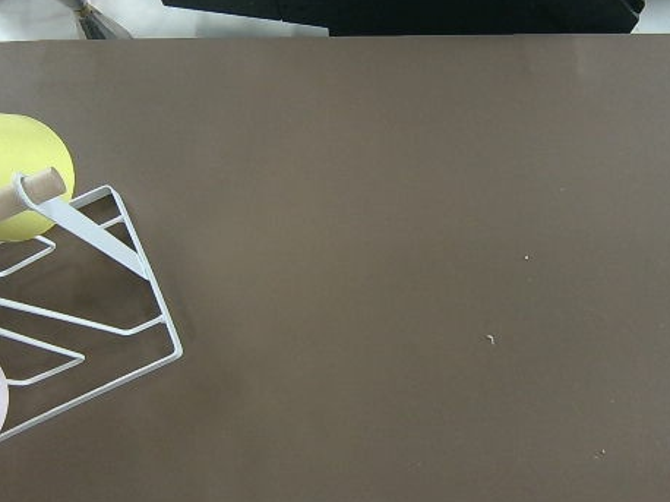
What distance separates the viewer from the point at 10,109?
51.4 cm

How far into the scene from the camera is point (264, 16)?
1.960 ft

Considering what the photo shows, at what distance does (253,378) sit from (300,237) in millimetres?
101

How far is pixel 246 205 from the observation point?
490 millimetres

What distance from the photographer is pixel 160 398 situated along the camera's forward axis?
460 millimetres

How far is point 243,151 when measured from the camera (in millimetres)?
500

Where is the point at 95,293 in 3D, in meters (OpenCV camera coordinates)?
(-0.163, 0.029, 0.478)

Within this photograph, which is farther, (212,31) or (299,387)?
(212,31)

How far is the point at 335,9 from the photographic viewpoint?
0.566 metres

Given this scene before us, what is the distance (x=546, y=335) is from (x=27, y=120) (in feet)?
1.155

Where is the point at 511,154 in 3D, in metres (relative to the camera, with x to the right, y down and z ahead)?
(0.129, -0.071, 0.492)

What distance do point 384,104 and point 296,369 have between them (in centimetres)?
20.4

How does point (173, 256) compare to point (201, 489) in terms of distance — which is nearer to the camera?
point (201, 489)

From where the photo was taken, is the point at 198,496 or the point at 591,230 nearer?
the point at 198,496

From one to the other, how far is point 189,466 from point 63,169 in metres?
0.202

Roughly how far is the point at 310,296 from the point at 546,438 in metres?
0.183

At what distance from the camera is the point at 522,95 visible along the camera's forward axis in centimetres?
50.2

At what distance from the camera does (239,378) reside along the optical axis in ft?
1.513

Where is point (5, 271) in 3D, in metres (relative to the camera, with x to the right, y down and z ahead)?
(-0.223, 0.014, 0.475)

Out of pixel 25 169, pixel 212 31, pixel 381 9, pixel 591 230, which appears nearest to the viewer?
pixel 25 169

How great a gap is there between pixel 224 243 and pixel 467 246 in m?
0.171

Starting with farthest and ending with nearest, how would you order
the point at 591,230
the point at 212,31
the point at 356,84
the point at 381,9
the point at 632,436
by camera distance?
the point at 212,31, the point at 381,9, the point at 356,84, the point at 591,230, the point at 632,436

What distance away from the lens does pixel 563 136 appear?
0.493 meters
